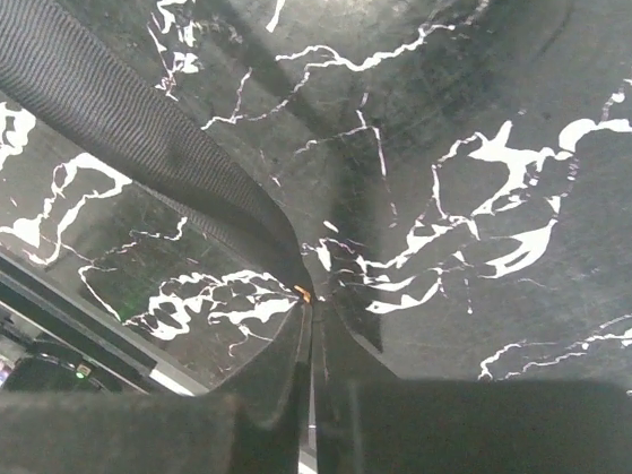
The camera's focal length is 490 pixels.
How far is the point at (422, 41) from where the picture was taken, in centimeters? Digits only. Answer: 12.6
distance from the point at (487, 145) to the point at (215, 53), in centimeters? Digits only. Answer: 8.3
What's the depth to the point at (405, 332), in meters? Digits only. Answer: 0.207
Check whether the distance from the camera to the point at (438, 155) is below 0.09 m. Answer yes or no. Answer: no
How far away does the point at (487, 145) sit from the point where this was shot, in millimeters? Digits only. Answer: 140
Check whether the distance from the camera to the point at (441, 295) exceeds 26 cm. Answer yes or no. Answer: no
